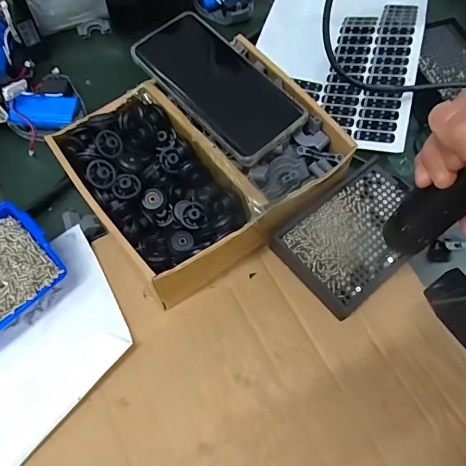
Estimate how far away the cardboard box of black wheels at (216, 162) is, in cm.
36.0
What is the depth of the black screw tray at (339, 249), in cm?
36.2
